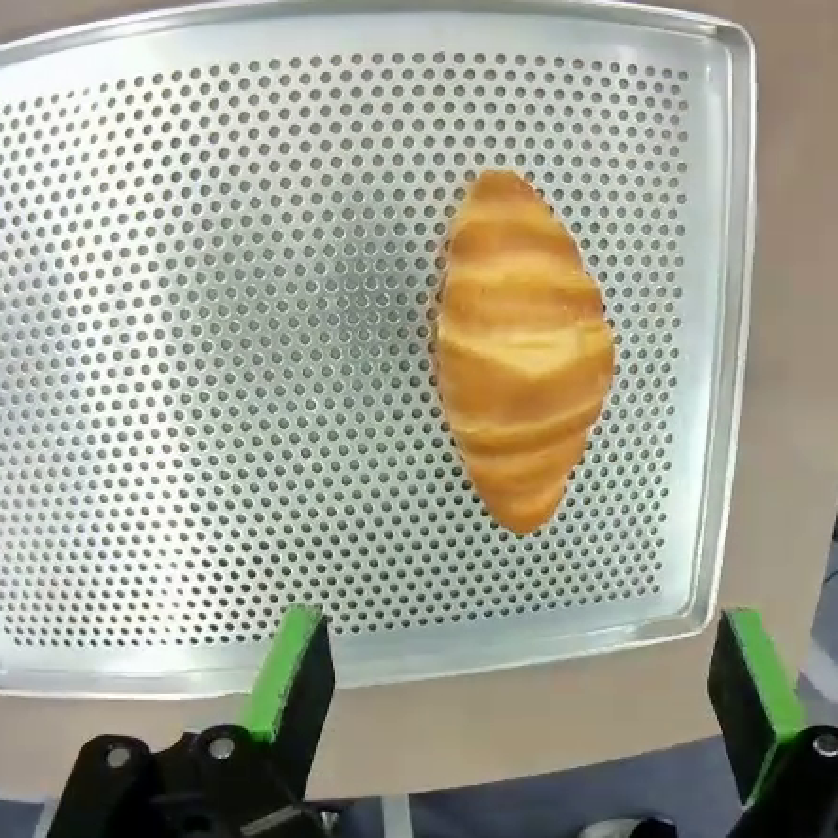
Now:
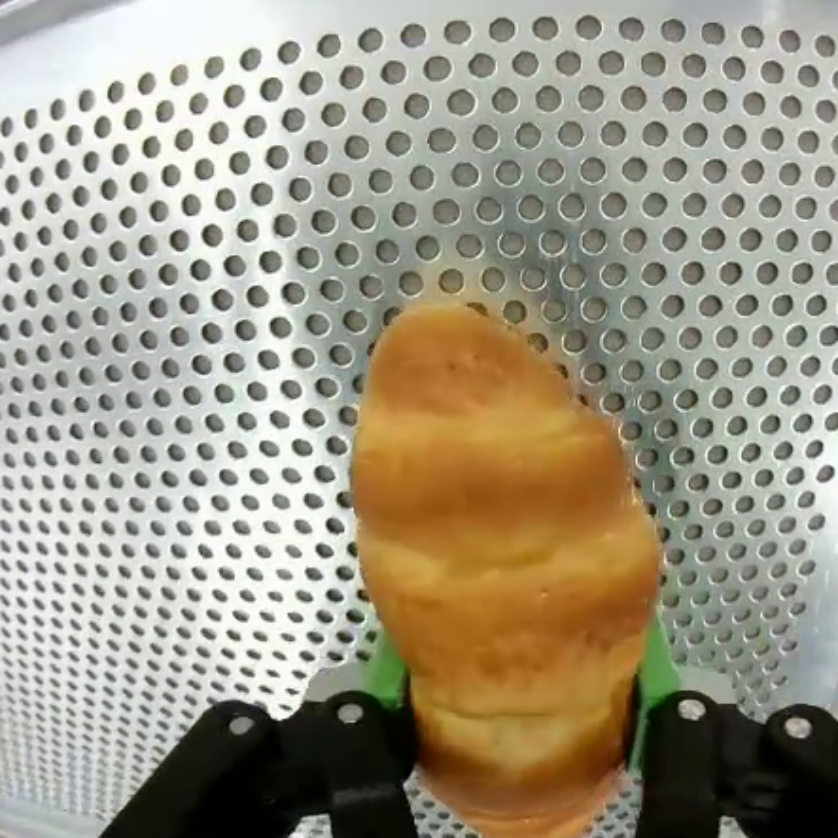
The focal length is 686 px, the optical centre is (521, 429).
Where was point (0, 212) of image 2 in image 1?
[220, 118]
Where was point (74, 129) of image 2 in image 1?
[285, 78]
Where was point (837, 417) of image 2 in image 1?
[681, 259]
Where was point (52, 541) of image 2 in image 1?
[201, 343]
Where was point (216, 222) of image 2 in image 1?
[369, 137]
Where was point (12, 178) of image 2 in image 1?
[233, 99]
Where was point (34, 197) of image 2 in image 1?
[249, 112]
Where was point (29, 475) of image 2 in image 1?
[197, 292]
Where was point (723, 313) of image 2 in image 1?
[619, 199]
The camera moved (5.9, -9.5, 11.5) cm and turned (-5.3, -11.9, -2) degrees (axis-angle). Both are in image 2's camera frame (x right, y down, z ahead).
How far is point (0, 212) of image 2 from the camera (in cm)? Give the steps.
In image 1: (220, 118)
Lens distortion: too large to triangulate
Depth by eye: about 12.2 cm
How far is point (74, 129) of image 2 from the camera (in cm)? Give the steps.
In image 1: (285, 78)
Lens distortion: too large to triangulate
Depth by eye: about 11.6 cm
